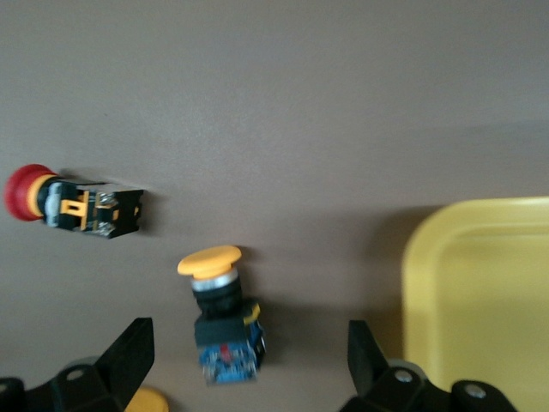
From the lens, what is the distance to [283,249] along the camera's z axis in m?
0.21

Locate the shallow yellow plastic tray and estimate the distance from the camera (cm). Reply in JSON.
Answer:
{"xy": [480, 301], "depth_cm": 19.4}

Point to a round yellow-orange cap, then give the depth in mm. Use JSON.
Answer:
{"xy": [211, 261], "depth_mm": 194}

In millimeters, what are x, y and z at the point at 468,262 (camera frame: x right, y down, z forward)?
(113, 32, 194)

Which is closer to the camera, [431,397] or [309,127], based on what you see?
[431,397]

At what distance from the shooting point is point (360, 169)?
200mm

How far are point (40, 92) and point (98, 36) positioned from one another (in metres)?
0.06

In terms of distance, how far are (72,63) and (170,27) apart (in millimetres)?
76

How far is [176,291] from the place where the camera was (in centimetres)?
23.0

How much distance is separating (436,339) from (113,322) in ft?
0.72

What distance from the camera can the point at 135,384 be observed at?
129mm

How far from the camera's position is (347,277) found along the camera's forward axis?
207 mm

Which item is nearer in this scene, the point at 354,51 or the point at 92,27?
the point at 354,51

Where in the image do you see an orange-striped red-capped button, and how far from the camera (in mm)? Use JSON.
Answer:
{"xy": [74, 202], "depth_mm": 198}

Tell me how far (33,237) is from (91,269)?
0.174 feet

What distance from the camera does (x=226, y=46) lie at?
0.21 meters

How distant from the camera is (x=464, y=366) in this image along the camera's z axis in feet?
0.65

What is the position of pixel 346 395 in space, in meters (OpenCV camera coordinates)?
(0.045, 0.122, 0.215)

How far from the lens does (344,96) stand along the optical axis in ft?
0.65

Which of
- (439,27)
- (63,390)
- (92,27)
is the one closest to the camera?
(63,390)
